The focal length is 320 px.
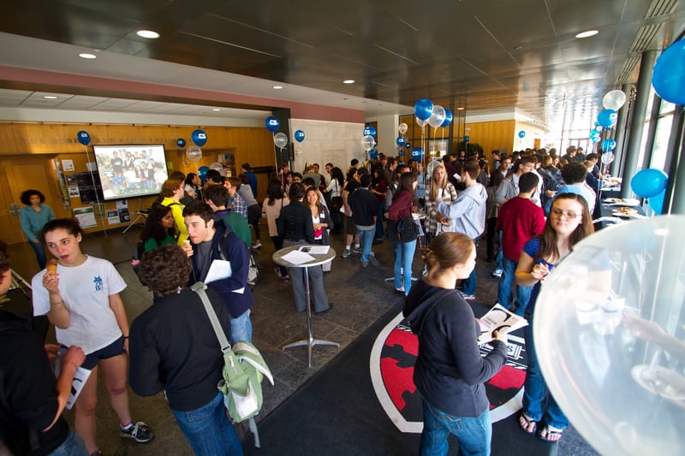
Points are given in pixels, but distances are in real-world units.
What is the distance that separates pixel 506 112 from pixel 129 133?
15.9 metres

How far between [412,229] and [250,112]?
8550mm

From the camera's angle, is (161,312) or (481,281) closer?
(161,312)

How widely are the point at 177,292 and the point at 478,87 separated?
8797 mm

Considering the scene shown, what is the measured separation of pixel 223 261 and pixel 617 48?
21.9ft

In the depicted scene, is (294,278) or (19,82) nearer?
(294,278)

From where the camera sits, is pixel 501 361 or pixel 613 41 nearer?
pixel 501 361

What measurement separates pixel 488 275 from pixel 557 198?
305 cm

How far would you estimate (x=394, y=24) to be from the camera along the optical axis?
3637mm

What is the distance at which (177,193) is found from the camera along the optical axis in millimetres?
3586

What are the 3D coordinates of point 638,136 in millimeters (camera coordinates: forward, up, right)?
(6145, 1777, 5739)

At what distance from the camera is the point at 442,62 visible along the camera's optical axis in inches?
215

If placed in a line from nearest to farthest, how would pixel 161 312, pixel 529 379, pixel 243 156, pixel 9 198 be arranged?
1. pixel 161 312
2. pixel 529 379
3. pixel 9 198
4. pixel 243 156

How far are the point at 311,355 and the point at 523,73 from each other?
7.02 meters

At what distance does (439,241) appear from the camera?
1.42m

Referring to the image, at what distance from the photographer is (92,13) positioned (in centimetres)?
296

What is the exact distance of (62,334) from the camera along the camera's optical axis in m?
1.87

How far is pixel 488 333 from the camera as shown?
146 cm

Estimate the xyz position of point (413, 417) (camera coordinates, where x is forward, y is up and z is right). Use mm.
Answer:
(2289, -1368, 511)

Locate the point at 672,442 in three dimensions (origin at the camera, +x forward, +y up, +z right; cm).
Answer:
(58, -39, 60)

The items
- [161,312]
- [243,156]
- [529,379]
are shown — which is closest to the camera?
[161,312]

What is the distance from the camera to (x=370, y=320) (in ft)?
12.0

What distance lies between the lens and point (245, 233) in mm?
3711
